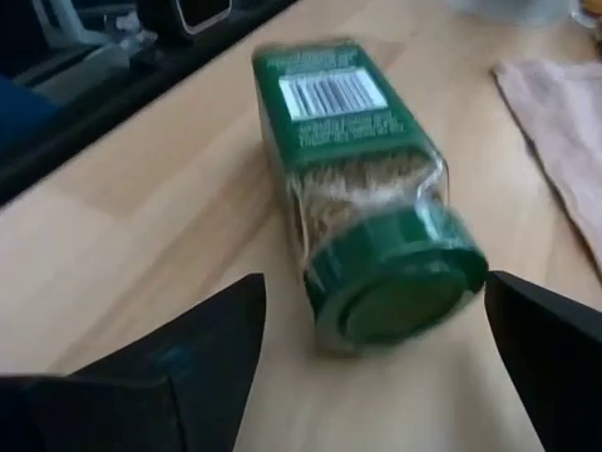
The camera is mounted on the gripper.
Estimate depth: pixel (x=503, y=387). Report lengths in cm.
Its depth is about 10.4 cm.
What's the depth of pixel (x=337, y=185) in this frame, in cm?
Roughly 9.7 cm from the viewpoint.
I need the depth offset of pixel (x=528, y=99) relative to pixel (x=343, y=379), please. Report lengths in cm.
That's about 8.2 cm.
From the camera, how far is pixel (x=179, y=176), in cm?
Roughly 16.6 cm.
Need depth of pixel (x=522, y=371) from the camera. Report lengths in cm.
8.5 cm.
What is the depth value of pixel (x=472, y=112), in cm?
19.0 cm.
